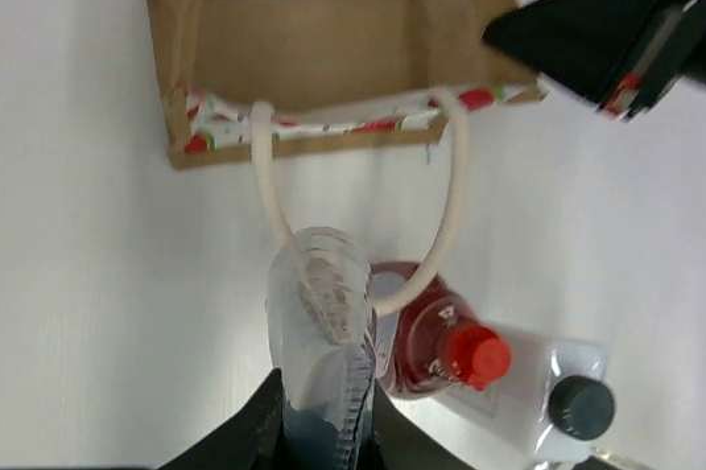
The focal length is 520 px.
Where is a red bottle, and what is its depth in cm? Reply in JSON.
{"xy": [441, 349], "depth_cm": 26.6}
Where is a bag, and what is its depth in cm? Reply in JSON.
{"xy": [345, 65], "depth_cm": 41.2}
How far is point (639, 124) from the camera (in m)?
0.472
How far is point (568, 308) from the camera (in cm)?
47.6
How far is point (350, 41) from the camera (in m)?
0.411
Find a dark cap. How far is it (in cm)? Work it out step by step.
Position in the image: (582, 405)
Edge pixels: (553, 389), (610, 424)
Size in the image = √((610 - 553)² + (424 - 389)²) = 67 px
Real size ≈ 3.9 cm
Distance = focal length · real size / size in the image = 520 · 3.9 / 67 = 30.3 cm
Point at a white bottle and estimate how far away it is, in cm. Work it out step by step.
Position in the image: (550, 405)
Edge pixels: (505, 440), (567, 339)
Size in the image = √((567 - 505)² + (440 - 339)²) = 119 px
Real size ≈ 7.0 cm
Distance = focal length · real size / size in the image = 520 · 7.0 / 119 = 30.6 cm
